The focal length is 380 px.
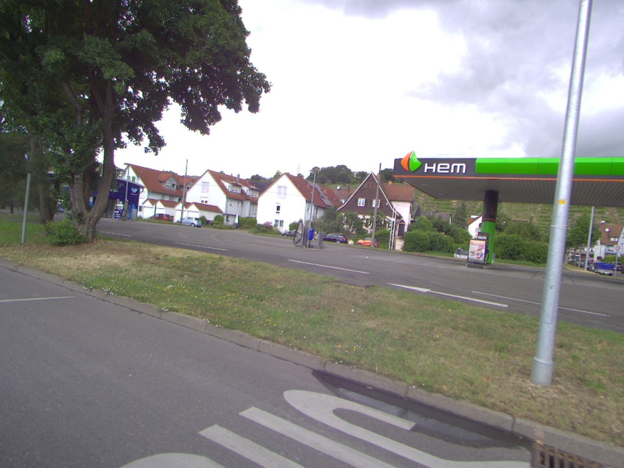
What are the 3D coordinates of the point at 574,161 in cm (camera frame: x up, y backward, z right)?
(76, -409, 285)

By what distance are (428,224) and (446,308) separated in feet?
190

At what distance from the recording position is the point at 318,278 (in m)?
9.01

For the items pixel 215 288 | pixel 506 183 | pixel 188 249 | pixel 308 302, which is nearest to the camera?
pixel 308 302

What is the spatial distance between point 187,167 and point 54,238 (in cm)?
3473

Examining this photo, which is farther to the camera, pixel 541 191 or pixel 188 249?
pixel 541 191

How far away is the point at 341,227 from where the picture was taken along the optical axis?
55.4 m

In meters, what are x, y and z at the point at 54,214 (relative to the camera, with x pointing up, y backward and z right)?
(0.62, -13.06, -8.47)

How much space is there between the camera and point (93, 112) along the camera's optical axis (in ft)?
38.6

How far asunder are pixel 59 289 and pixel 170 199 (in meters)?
71.3

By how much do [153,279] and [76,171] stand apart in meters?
4.90

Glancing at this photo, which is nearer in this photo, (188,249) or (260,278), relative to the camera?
(260,278)

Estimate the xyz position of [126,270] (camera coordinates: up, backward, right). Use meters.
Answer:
(-0.80, -8.85, -4.18)

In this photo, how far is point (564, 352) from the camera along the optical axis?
5226mm

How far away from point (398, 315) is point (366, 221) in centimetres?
5292

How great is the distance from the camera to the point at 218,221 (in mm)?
68487

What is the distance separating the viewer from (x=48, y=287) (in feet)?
24.7

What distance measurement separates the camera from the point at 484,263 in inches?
802

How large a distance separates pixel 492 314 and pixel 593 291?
350 inches

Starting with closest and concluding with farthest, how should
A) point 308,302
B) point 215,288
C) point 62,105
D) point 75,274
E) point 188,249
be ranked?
1. point 308,302
2. point 215,288
3. point 75,274
4. point 62,105
5. point 188,249

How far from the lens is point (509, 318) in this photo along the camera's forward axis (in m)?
6.72

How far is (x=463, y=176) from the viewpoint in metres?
19.9
